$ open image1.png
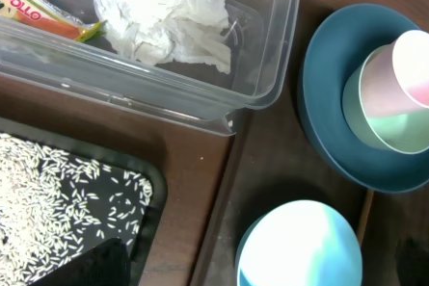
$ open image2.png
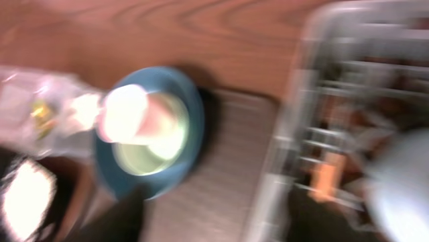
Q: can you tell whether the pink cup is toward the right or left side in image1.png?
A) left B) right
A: B) right
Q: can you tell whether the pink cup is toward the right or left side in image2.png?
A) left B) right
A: A) left
